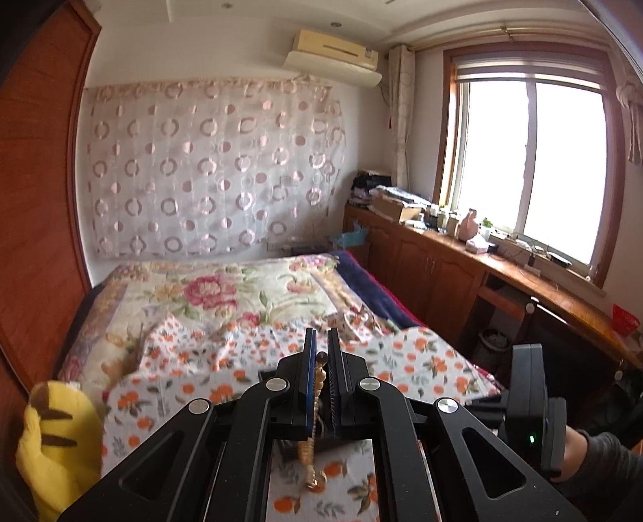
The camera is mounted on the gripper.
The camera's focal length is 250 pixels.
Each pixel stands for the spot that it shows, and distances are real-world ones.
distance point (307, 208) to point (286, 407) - 223.4 cm
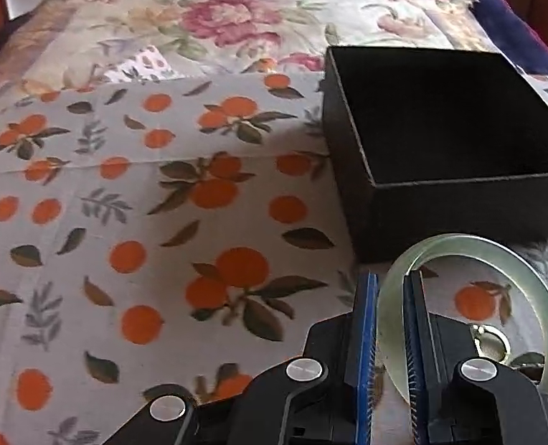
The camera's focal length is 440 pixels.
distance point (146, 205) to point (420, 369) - 20.2 cm
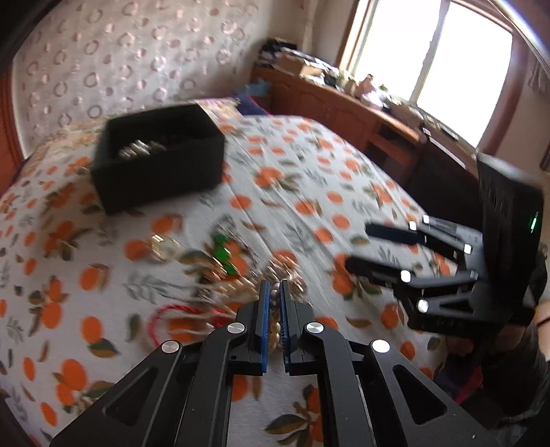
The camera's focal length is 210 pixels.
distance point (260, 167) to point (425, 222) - 20.1 cm
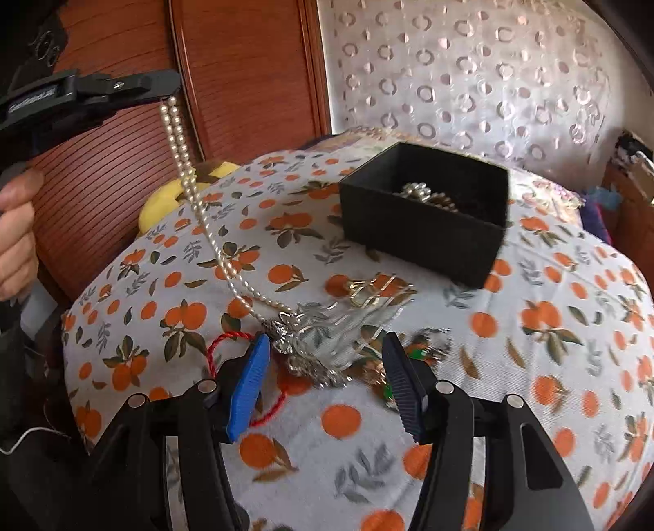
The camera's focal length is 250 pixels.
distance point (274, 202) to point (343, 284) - 15.8 cm
